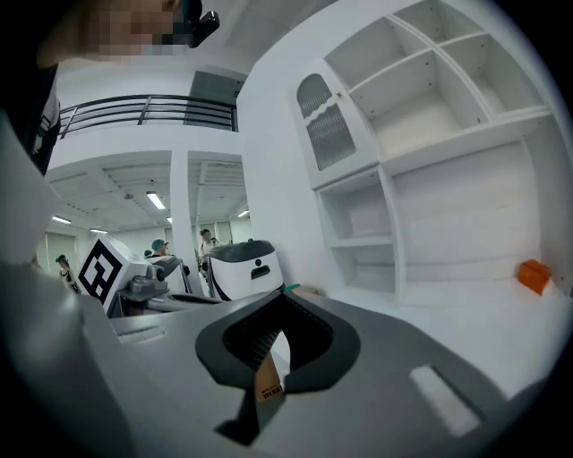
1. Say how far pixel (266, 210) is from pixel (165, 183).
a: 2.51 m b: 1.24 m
a
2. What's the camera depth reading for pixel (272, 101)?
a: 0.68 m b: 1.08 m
b
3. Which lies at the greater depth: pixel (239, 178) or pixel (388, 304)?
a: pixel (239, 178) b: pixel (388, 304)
a
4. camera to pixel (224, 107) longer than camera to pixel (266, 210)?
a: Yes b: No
a
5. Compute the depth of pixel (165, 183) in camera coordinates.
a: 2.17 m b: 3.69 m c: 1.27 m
a
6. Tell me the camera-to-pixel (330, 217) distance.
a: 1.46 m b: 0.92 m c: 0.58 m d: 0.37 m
c
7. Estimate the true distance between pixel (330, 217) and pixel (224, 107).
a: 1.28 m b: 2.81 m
b
